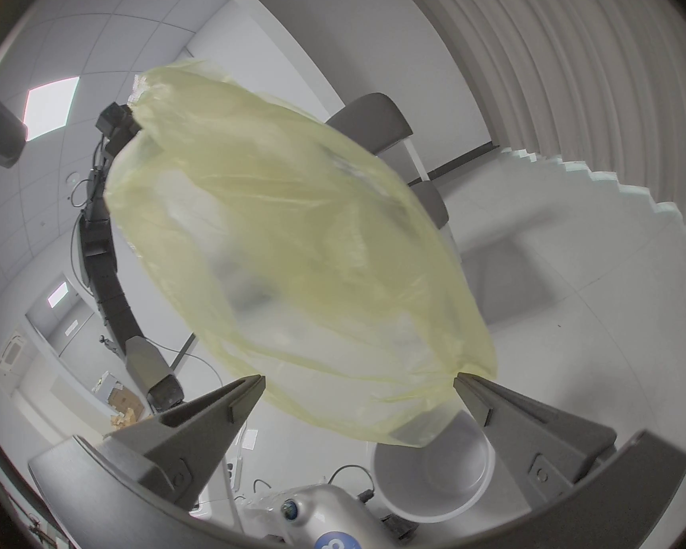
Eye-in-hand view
Now determine: the surface at 326,453 or the surface at 485,276, which is farther from the camera?

the surface at 485,276

Now determine: the surface at 499,109 or the surface at 519,334, which is farther from the camera?

the surface at 499,109

Now determine: the surface at 440,449 or the surface at 492,109, which is farther from the camera?

the surface at 492,109

